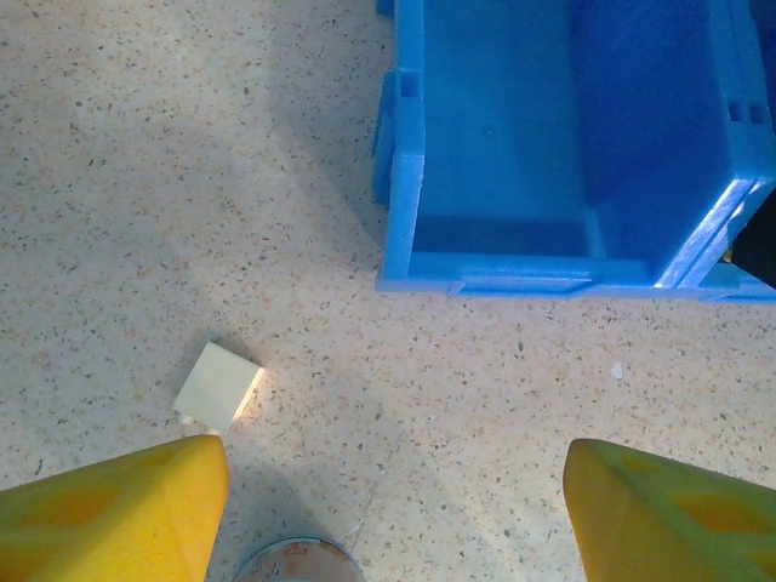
Q: If the end effector travels 0.056 meters straight along where it's pointed, does it stop short of the white brick located at (217, 386)?
a: No b: Yes
A: b
Q: What left-right shift would put the TCP in line with the white brick located at (217, 386)?
a: right 0.092 meters b: left 0.092 meters
A: b
